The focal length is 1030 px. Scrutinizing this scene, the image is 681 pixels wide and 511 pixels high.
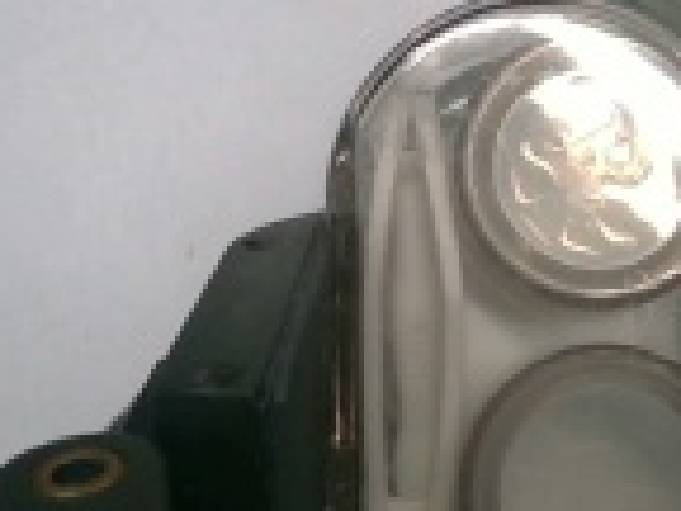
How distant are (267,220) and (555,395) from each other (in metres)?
0.107

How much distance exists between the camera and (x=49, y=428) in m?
0.177

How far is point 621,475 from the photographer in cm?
8.1

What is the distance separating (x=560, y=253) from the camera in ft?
0.274

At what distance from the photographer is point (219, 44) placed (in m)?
0.200

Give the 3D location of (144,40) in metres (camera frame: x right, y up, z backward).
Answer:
(-0.037, 0.042, -0.204)

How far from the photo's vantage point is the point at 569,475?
8.2 centimetres

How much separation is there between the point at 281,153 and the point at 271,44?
2.4 centimetres

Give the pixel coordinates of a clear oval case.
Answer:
(541, 333)

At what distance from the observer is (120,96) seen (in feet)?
0.656

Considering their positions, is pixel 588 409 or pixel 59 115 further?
pixel 59 115

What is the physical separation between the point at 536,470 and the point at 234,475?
25 millimetres

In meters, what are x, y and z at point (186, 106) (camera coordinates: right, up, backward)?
(-0.028, 0.028, -0.196)

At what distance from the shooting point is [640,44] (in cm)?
8.9

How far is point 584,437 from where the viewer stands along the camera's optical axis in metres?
0.082

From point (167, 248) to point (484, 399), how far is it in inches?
4.39

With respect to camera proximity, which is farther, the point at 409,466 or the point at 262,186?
the point at 262,186
